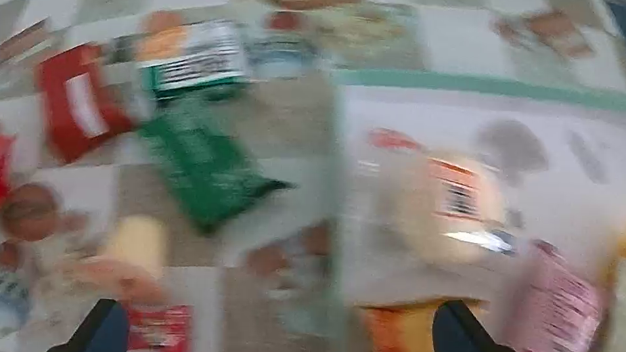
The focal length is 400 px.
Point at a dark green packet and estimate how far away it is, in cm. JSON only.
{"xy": [212, 178], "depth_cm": 20.4}
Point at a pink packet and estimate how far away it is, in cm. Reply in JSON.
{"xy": [555, 318], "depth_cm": 15.7}
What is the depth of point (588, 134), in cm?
22.5
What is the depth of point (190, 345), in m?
0.20
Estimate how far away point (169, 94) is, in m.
0.22
